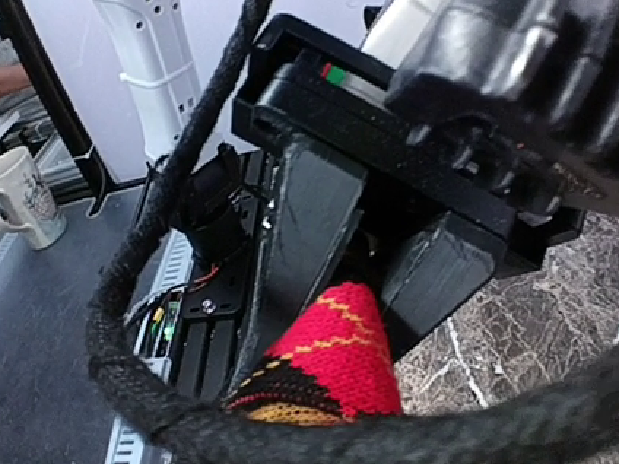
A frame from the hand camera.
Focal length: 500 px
The range from the camera to the spot at pixel (x=365, y=151) is 11 cm.
The range from the camera to the spot at pixel (x=577, y=324) is 38 cm.
The range from the camera to the spot at pixel (x=191, y=394) is 44 cm.
The range from the camera to the spot at pixel (x=259, y=349) is 12 cm.
The range from the camera to the spot at pixel (x=102, y=254) is 64 cm.
The range from the camera to the spot at pixel (x=469, y=390) is 37 cm.
